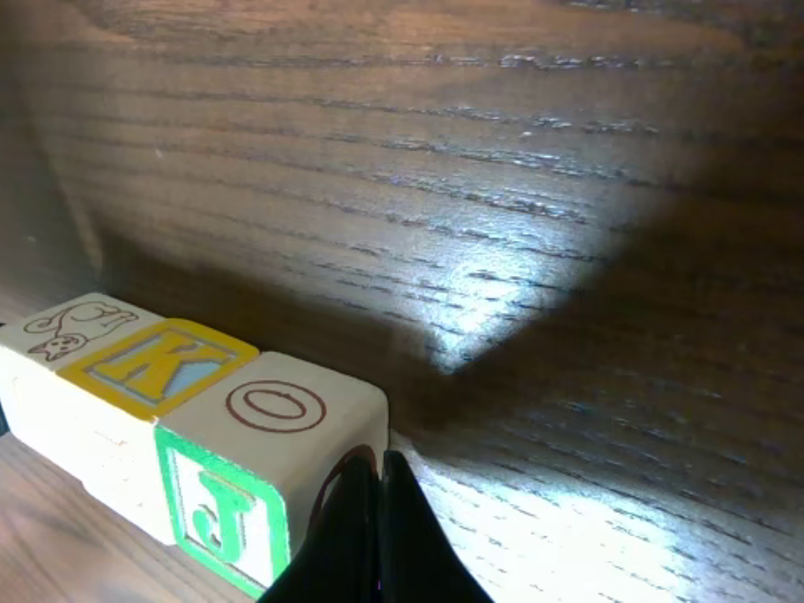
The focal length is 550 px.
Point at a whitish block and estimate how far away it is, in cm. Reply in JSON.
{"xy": [257, 443], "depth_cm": 8.9}
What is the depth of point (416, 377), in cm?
9.5
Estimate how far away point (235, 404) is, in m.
0.10
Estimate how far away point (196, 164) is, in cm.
10.7
